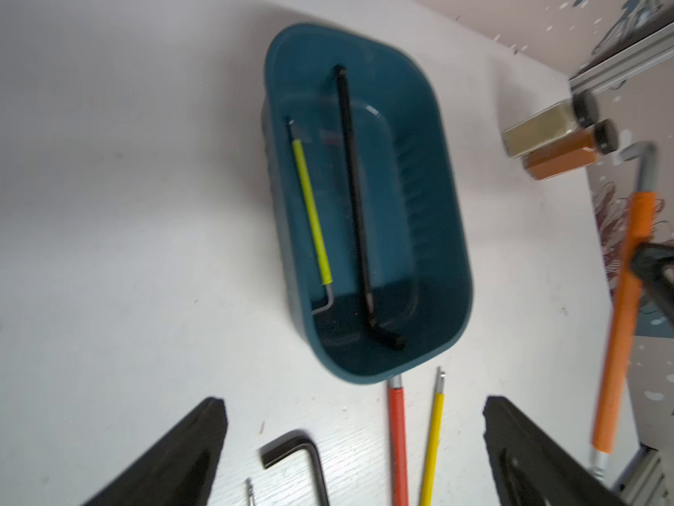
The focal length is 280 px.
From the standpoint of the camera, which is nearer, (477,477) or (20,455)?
(20,455)

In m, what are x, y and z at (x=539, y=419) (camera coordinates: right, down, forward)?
(0.281, 0.215, 0.377)

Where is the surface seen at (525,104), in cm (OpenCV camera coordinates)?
(33.1, -24.3, 46.8)

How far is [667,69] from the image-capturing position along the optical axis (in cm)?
47.2

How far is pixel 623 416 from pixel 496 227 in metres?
0.450

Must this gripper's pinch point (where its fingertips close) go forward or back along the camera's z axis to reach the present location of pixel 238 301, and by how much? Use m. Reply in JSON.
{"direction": "forward", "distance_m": 0.129}

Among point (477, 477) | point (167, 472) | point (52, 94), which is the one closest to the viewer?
point (167, 472)

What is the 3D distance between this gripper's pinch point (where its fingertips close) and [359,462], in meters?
0.201

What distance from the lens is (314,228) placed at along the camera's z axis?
0.817ft

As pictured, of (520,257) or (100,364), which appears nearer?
(100,364)

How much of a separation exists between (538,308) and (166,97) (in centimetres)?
50.9

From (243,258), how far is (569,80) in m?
0.775

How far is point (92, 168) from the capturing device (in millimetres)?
196

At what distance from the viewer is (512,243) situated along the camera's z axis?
39.8cm

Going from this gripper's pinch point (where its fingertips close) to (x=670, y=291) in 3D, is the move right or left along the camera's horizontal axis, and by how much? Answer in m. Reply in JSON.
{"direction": "right", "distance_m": 0.174}

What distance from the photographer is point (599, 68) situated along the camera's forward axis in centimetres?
54.2

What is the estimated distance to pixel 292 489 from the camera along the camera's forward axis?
0.225 m

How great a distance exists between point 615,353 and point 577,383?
0.365 metres

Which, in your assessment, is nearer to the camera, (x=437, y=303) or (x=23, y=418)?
(x=23, y=418)

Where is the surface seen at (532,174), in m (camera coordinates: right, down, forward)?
(0.325, -0.122, 0.446)

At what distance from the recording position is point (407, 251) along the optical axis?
0.300 m

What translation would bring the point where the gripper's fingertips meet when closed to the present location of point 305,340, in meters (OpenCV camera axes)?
(-0.032, 0.019, 0.143)

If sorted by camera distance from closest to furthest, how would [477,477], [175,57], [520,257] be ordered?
1. [175,57]
2. [477,477]
3. [520,257]

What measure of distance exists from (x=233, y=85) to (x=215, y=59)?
0.074 feet

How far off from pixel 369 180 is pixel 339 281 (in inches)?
4.06

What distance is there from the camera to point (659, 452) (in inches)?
21.34

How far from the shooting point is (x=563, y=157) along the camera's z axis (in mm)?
389
